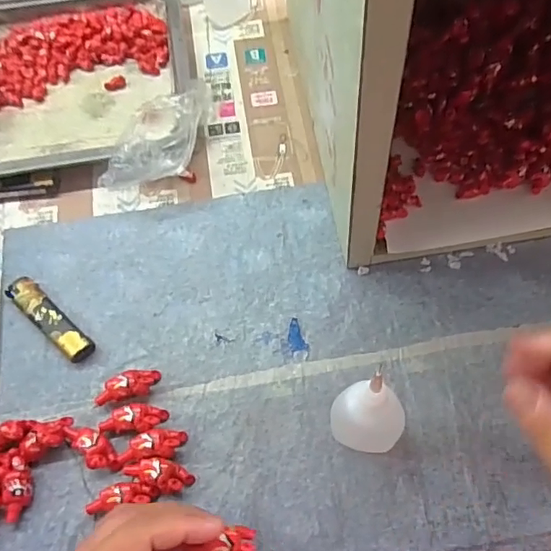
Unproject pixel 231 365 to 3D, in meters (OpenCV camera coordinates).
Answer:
(-0.030, 0.064, 0.365)

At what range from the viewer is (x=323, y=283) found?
1.287ft

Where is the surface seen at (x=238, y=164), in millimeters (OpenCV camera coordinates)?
(-29, -91, 458)

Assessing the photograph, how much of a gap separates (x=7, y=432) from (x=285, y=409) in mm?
177

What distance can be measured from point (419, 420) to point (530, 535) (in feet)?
0.320

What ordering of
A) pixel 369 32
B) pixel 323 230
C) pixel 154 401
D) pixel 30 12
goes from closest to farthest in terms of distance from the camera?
1. pixel 369 32
2. pixel 154 401
3. pixel 323 230
4. pixel 30 12

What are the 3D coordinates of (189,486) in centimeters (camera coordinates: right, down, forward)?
(-5.5, 13.7, 32.6)

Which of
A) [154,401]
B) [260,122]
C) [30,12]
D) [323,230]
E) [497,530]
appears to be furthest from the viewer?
[30,12]

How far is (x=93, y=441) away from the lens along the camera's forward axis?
1.092ft

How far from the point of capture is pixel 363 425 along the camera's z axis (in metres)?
0.282

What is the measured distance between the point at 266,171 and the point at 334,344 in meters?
0.166

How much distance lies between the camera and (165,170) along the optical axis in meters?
0.421

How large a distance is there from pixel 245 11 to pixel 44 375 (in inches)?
15.35

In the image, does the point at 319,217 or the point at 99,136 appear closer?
the point at 319,217

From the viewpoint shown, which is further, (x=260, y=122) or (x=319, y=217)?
(x=260, y=122)

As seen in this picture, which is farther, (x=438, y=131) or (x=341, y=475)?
(x=438, y=131)

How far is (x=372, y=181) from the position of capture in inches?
12.49

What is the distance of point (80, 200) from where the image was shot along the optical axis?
45.0cm

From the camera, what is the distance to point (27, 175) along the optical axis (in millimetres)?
450

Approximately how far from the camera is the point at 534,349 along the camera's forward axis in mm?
239

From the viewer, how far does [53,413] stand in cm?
35.9

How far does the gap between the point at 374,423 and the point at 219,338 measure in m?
0.140

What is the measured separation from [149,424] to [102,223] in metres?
0.176
